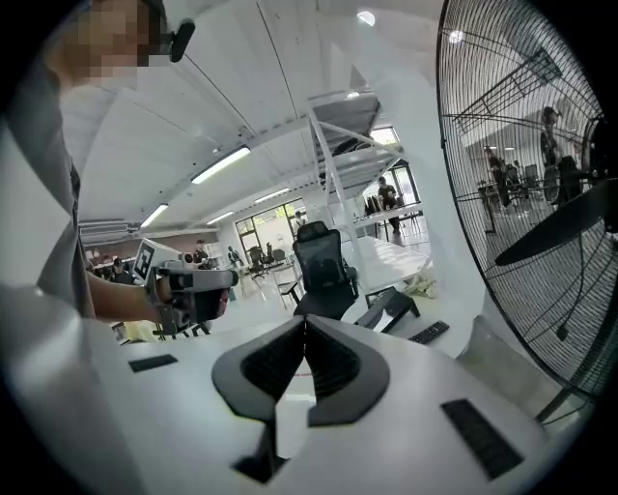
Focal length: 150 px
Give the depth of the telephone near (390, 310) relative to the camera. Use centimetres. about 43.9 centimetres
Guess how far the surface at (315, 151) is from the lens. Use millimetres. about 1337 millimetres
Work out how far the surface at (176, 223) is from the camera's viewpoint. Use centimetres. about 394.2 centimetres
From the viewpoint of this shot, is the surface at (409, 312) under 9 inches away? no
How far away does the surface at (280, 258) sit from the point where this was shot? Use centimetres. about 429.0 centimetres
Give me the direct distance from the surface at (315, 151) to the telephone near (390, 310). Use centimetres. about 150.6 centimetres
